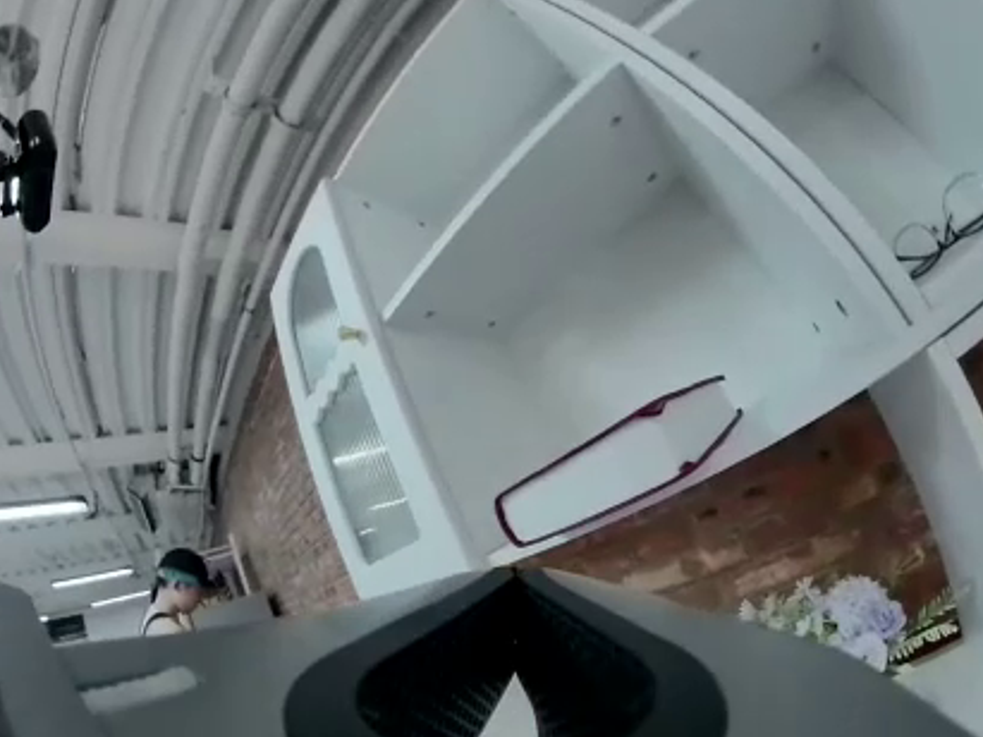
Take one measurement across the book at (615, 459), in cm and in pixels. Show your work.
Actual size ≈ 4.8 cm
Edge pixels: (600, 434), (641, 501)
Apparent size = √((641 - 600)² + (501 - 434)²) = 79 px
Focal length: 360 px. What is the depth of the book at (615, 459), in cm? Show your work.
Depth = focal length × actual size / apparent size = 360 × 4.8 / 79 = 21.9 cm
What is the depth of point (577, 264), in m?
0.52
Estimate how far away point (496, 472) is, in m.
0.43
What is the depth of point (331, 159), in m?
1.01
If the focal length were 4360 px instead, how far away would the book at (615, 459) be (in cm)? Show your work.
Depth = focal length × actual size / apparent size = 4360 × 4.8 / 79 = 264.9 cm
